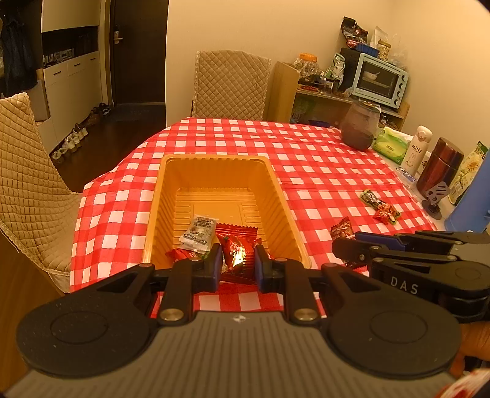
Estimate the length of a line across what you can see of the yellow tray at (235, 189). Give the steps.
Physical size ~ 21.6 cm
Opposite edges: (150, 211), (290, 210)
Apparent size = sqrt((290 - 150)**2 + (211 - 210)**2) = 140 px
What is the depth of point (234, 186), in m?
0.482
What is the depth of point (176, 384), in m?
0.034
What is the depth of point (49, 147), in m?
1.591
